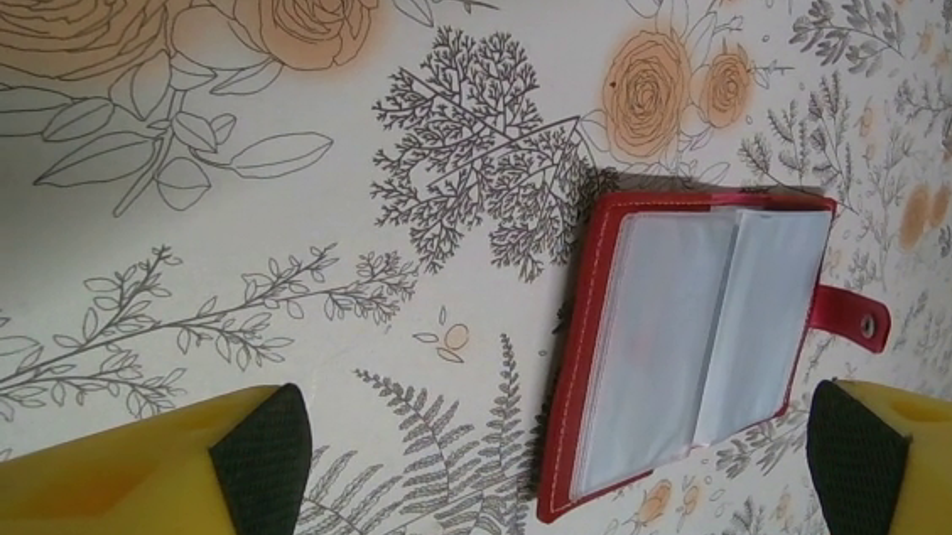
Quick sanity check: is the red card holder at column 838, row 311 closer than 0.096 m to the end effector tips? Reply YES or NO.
NO
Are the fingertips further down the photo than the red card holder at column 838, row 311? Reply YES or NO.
YES
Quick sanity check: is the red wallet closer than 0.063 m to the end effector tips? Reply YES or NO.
NO
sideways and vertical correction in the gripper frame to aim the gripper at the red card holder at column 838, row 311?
right: 0.127 m, down: 0.110 m
